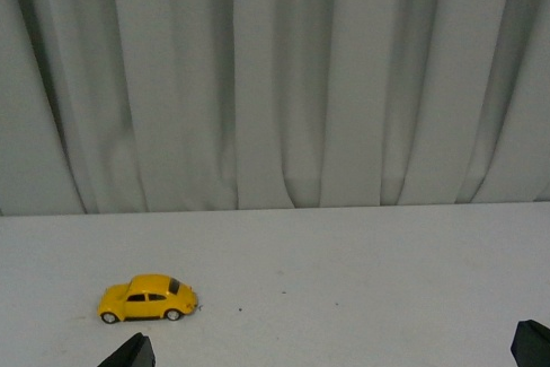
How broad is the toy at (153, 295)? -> Just about 44 mm.
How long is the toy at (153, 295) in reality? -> Approximately 95 mm.
